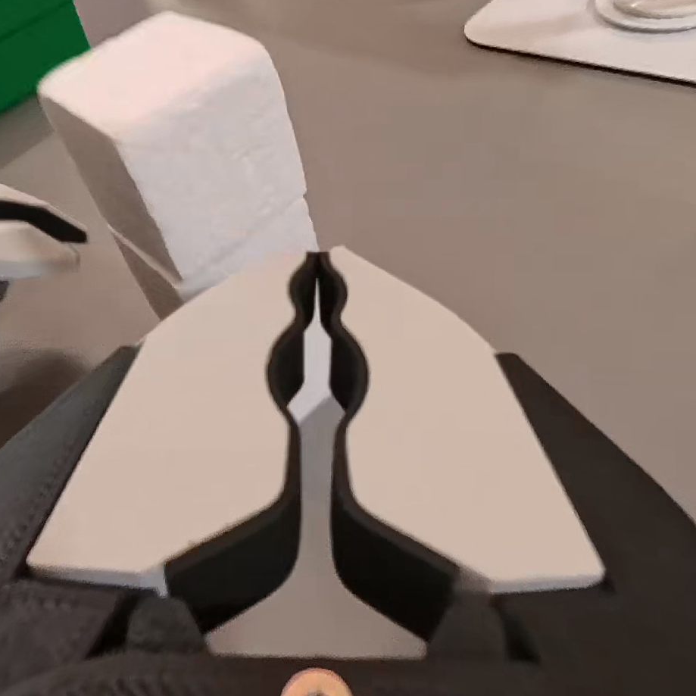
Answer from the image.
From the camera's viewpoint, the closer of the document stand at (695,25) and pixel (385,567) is pixel (385,567).
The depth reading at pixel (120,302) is 0.313 metres.
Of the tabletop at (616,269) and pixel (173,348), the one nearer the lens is pixel (173,348).
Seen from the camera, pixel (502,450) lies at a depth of 0.083 metres.
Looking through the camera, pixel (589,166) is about 0.316 metres away.
